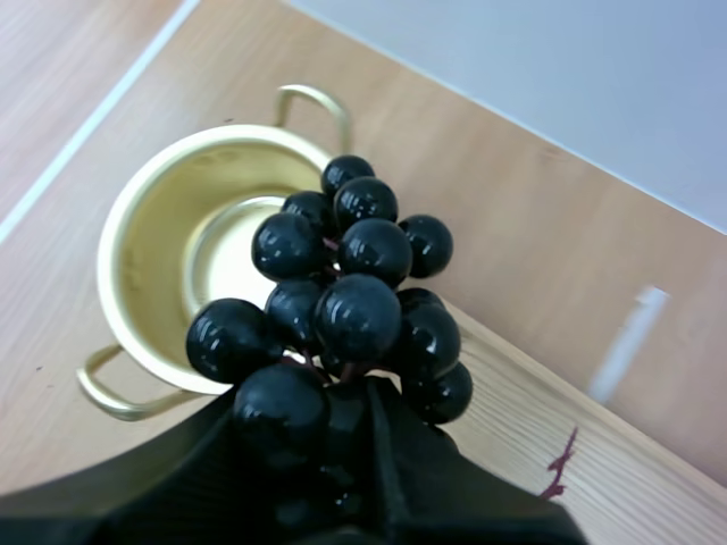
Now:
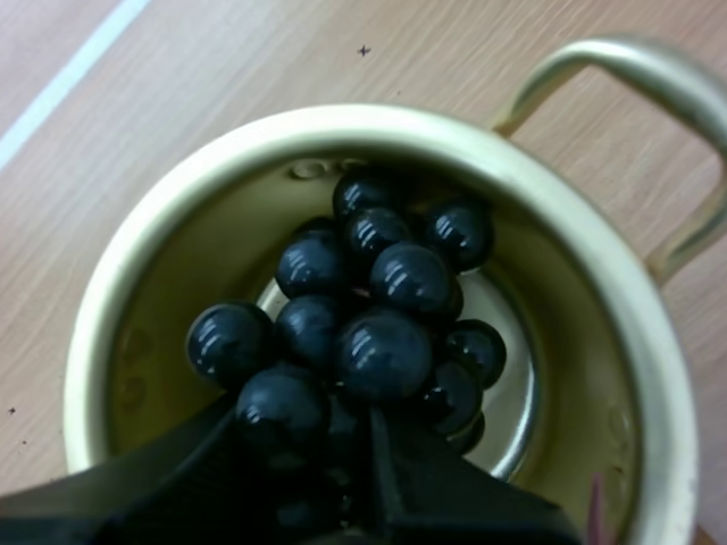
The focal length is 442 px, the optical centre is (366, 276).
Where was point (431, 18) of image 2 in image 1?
[261, 99]
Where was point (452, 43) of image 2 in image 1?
[274, 109]
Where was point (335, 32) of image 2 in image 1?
[213, 114]
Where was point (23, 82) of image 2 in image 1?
[24, 174]
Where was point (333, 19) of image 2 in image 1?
[211, 108]
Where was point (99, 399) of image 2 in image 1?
[118, 281]
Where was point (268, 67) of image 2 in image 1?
[179, 137]
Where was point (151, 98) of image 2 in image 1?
[111, 166]
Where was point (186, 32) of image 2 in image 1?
[128, 128]
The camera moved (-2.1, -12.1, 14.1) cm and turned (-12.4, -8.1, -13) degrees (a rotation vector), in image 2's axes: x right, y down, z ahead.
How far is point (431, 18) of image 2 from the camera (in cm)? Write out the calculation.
Same point in image 1: (261, 99)
Lens distortion: small
Corrected for the turn = (261, 99) rotated by (12.4, 8.1, 13) degrees = (374, -34)
Parallax in x = 374 - 431 = -57 px
Pixels from centre = 374 - 366 = 8 px
Depth = (focal length × move right - pixels from centre × move ahead) / parallax = (442 × (-2.1) - 8 × 14.1) / (-57) = (-928.2 - 112.8) / (-57) = -1041 / (-57) = 18.3 cm
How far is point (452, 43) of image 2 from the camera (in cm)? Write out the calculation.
Same point in image 1: (274, 109)
Lens distortion: small
Corrected for the turn = (274, 109) rotated by (12.4, 8.1, 13) degrees = (386, -20)
Parallax in x = 386 - 452 = -66 px
Pixels from centre = 386 - 366 = 20 px
Depth = (focal length × move right - pixels from centre × move ahead) / parallax = (442 × (-2.1) - 20 × 14.1) / (-66) = (-928.2 - 282) / (-66) = -1210.2 / (-66) = 18.3 cm
